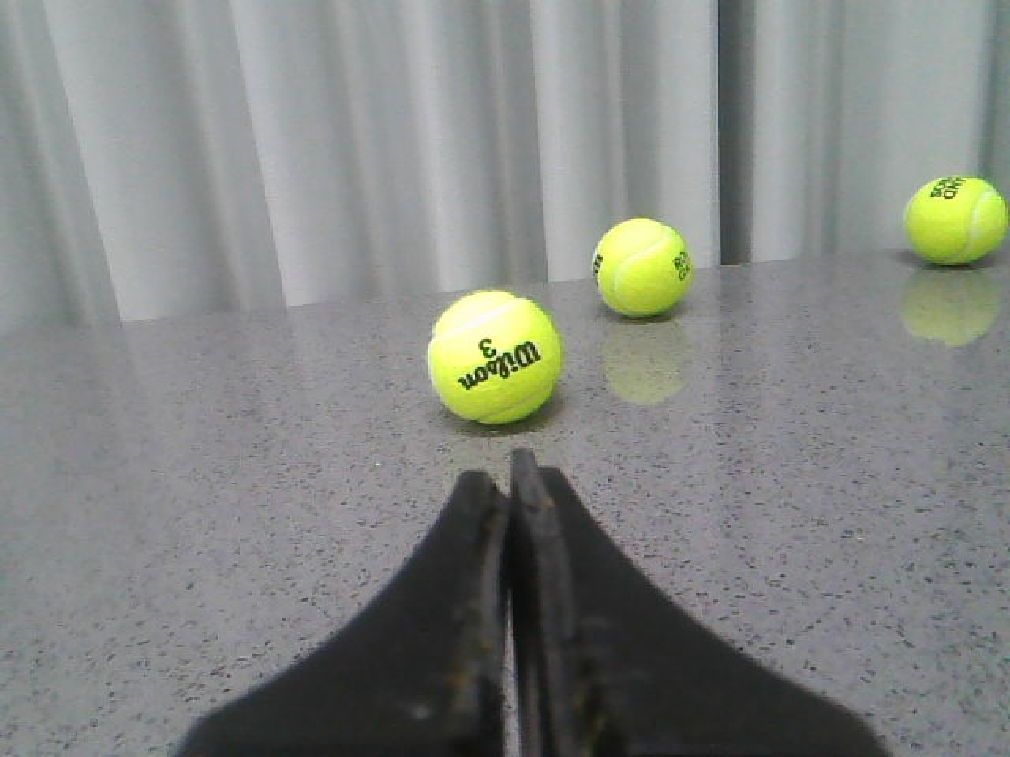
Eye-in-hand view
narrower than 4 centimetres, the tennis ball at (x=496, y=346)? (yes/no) no
